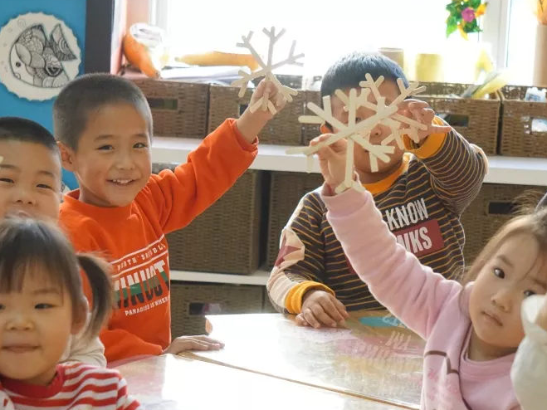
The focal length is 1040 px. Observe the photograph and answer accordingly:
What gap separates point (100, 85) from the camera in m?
1.93

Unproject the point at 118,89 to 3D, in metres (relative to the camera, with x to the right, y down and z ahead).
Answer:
(-0.29, -0.21, 1.93)

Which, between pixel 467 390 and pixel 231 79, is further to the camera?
pixel 231 79

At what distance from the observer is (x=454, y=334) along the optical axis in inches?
55.6

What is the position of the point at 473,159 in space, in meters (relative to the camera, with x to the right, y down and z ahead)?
(0.40, -0.09, 2.10)

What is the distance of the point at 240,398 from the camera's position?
1618 millimetres

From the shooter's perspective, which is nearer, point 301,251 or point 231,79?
point 301,251

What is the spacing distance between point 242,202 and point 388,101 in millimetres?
1111

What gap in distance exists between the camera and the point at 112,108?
6.22ft

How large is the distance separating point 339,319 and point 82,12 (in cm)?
146

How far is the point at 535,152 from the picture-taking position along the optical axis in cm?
311

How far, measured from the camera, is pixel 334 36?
361cm

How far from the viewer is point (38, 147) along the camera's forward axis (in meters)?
1.64

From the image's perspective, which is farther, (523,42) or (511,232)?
(523,42)

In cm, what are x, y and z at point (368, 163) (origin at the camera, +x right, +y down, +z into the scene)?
(20, -8, 213)

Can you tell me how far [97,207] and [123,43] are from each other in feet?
5.41

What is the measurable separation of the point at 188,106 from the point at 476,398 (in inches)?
77.8

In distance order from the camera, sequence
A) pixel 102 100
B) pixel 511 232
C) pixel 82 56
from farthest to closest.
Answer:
pixel 82 56
pixel 102 100
pixel 511 232

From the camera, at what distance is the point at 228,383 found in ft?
5.54

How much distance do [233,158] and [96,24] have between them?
3.74ft

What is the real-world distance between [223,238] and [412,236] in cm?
107

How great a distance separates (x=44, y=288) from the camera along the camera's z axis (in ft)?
3.95

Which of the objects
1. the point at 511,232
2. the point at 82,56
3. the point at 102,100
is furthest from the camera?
the point at 82,56
